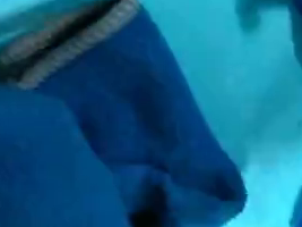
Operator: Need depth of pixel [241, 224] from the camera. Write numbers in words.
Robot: Seventeen centimetres
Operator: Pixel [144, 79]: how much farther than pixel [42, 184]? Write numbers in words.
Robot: Three centimetres
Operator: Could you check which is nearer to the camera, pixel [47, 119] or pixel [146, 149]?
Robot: Pixel [47, 119]
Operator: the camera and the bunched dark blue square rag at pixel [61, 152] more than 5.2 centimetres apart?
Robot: Yes
